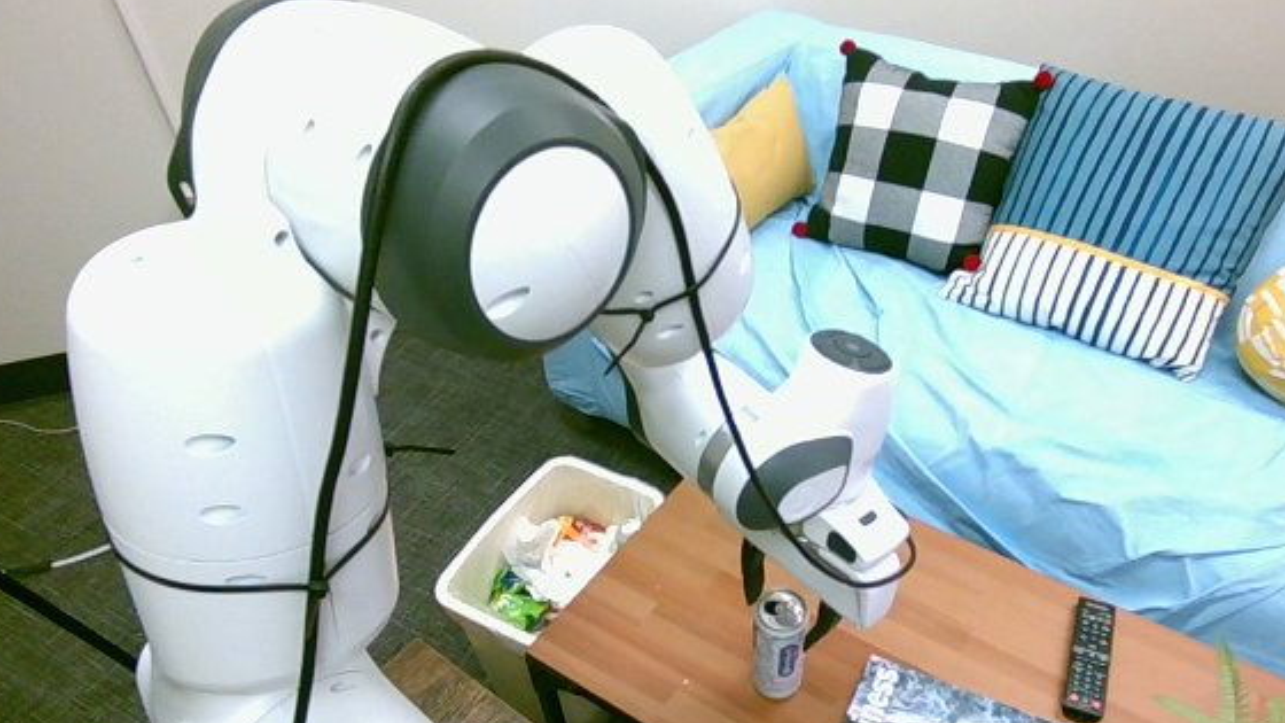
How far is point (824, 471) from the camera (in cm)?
68.4
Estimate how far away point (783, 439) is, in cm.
66.9
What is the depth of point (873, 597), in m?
0.790
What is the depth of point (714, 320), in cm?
49.6
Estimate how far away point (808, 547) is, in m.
0.837
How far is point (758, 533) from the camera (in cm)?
88.2
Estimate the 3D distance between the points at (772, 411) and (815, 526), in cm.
14.0
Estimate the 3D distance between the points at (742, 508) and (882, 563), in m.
0.176
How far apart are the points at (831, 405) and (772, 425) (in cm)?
5.0
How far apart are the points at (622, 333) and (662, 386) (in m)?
0.220
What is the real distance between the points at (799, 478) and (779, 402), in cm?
6.1
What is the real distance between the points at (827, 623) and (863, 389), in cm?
27.3
